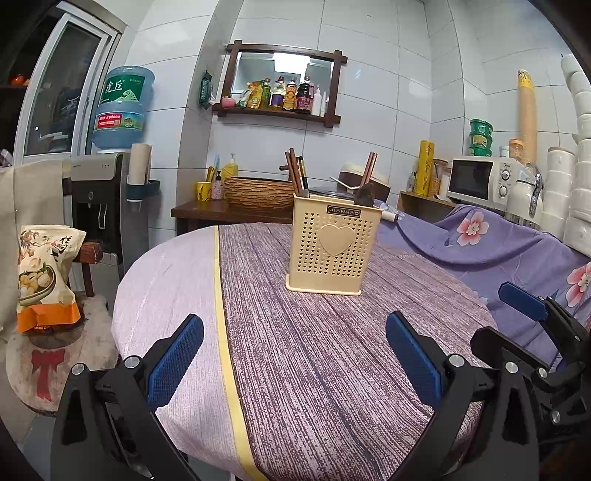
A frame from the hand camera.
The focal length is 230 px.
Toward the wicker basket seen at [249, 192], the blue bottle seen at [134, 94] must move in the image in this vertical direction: down.
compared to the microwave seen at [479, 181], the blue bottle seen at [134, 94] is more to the left in this shot.
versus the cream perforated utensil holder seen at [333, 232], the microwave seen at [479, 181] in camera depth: farther
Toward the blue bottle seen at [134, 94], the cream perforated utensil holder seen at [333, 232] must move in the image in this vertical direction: up.
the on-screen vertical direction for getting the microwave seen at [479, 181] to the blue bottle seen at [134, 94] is up
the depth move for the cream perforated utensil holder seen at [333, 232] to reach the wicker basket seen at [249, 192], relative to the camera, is farther
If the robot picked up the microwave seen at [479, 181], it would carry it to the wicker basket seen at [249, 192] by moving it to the left in the frame.
